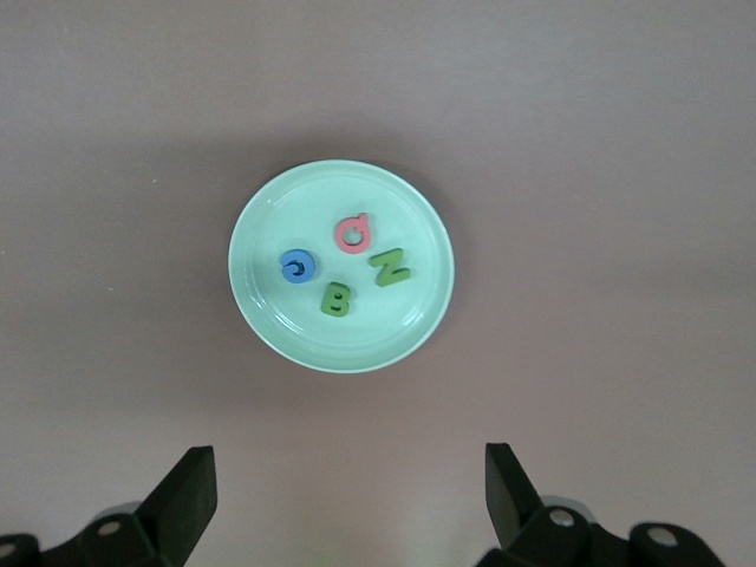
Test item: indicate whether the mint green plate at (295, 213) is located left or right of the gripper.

Left

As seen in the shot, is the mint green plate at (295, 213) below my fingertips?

No

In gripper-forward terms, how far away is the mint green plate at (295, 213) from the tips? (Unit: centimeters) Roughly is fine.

26 cm

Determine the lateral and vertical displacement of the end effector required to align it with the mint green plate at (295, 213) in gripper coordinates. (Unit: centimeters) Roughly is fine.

Left 6 cm, then up 9 cm

